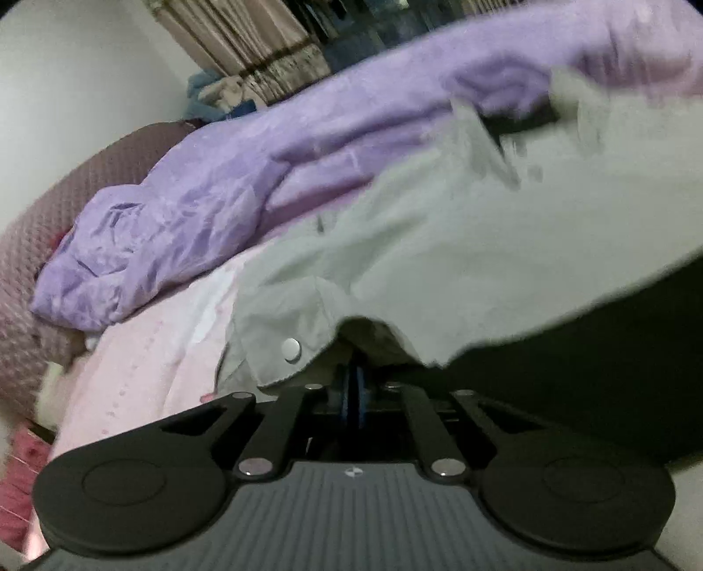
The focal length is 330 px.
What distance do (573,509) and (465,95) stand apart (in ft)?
1.450

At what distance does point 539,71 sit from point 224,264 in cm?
52.6

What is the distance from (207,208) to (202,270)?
117mm

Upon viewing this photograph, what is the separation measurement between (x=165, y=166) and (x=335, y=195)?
1.114 metres

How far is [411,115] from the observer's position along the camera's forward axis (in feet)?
1.254

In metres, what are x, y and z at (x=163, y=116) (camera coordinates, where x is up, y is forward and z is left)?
(1.258, 1.734, 1.367)

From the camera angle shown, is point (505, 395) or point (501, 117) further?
point (501, 117)

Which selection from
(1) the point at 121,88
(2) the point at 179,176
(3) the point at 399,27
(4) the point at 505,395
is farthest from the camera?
(3) the point at 399,27

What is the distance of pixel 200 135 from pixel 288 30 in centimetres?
108.7

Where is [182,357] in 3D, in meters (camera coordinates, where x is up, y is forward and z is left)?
(-0.079, 0.366, 0.223)

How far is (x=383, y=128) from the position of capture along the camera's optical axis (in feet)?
1.313

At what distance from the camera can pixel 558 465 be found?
50 mm

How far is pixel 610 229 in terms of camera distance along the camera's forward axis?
178 mm

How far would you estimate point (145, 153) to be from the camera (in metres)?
1.366

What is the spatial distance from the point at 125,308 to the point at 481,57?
0.831 metres

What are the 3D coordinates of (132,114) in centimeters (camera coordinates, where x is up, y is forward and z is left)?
(117.8, 150.5, 146.8)

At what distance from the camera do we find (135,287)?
1.804 ft

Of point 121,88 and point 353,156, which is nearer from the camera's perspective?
point 353,156

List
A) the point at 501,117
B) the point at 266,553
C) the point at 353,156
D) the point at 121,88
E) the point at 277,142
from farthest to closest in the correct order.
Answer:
the point at 121,88 > the point at 277,142 > the point at 353,156 > the point at 501,117 > the point at 266,553

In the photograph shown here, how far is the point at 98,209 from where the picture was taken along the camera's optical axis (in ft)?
2.623

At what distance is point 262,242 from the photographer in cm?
45.0

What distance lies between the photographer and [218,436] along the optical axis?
0.208ft

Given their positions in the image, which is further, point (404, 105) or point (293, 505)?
point (404, 105)
